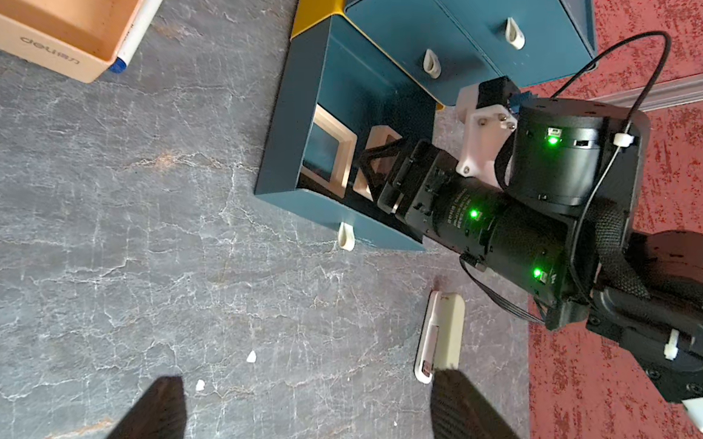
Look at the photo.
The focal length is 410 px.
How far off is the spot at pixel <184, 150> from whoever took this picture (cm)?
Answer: The spot at pixel <184, 150> sits about 31.3 centimeters away.
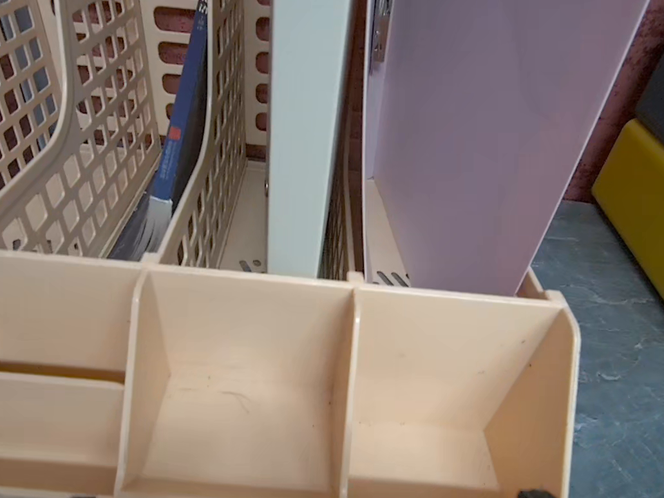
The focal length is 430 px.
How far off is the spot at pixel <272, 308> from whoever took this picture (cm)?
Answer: The spot at pixel <272, 308> sits about 16.7 centimeters away.
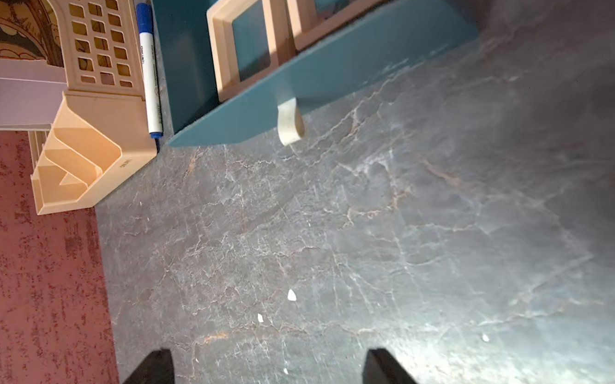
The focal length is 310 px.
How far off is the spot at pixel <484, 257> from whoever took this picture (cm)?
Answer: The spot at pixel <484, 257> sits about 16.2 centimeters away.
